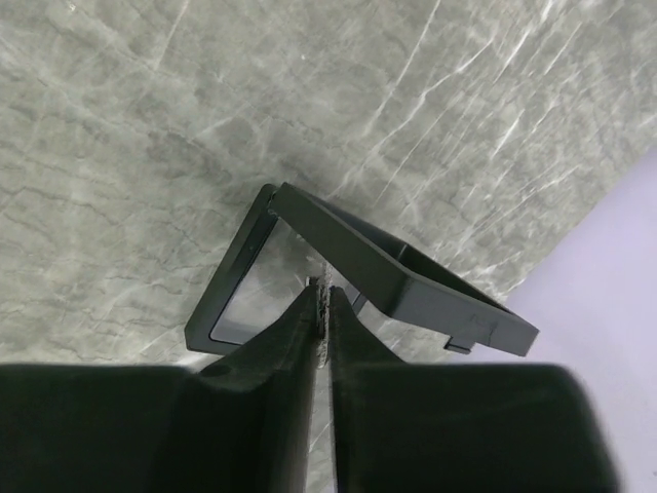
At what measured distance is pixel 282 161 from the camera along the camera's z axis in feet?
0.47

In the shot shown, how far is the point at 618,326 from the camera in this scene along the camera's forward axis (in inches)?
10.41

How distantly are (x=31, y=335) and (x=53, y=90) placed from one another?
79 mm

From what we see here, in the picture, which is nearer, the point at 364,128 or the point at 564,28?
the point at 364,128

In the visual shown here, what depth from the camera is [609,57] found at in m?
0.20

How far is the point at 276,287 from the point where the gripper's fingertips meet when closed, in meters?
0.03

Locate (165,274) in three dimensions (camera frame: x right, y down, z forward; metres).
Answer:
(-0.061, 0.011, 0.144)

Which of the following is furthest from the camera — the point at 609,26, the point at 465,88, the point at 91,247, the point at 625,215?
the point at 625,215

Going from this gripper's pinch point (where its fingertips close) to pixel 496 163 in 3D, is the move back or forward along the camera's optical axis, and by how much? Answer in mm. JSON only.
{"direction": "forward", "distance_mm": 50}

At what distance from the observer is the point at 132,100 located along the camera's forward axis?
0.373ft

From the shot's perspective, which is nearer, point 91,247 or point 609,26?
point 91,247

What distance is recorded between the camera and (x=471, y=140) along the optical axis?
0.604 feet

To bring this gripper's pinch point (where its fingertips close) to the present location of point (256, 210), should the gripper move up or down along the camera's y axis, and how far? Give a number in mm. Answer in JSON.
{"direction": "up", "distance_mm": 31}

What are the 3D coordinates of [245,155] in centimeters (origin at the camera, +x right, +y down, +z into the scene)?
(-3.1, -3.0, 13.7)

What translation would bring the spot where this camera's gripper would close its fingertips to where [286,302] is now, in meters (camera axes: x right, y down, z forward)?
(-0.016, 0.007, 0.026)

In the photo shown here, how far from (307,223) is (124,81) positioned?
0.209 feet

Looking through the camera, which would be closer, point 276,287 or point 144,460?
point 144,460

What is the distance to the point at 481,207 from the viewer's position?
21.1 centimetres

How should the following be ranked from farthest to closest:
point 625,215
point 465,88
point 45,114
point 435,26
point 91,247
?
point 625,215, point 465,88, point 435,26, point 91,247, point 45,114

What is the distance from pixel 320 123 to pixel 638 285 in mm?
253

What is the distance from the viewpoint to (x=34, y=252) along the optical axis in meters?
0.12

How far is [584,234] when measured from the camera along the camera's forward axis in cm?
29.6

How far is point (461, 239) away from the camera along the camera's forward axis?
0.705ft

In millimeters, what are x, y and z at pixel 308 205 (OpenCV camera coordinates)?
(-8, -11, 120)

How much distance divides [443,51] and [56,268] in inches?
6.13

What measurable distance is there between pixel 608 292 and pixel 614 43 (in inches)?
6.37

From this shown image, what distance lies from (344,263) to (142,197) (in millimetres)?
72
